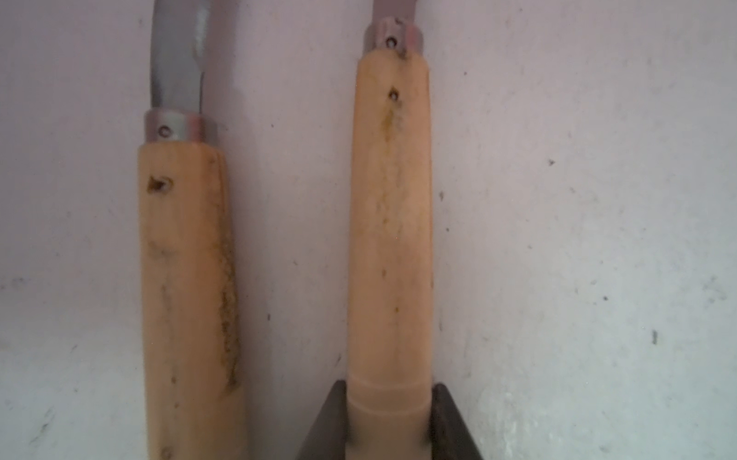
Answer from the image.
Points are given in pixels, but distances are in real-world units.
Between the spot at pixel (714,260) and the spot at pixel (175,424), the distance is 16.0 centimeters.
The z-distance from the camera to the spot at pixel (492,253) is 9.5 centimeters.
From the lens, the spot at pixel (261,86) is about 9.6 centimeters away.
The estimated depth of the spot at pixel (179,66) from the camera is 8.8 centimeters.
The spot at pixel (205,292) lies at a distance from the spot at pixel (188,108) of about 4.8 centimeters.
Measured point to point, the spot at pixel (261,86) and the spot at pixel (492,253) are 8.6 centimeters apart.
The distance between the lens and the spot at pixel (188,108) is 8.8 centimeters.
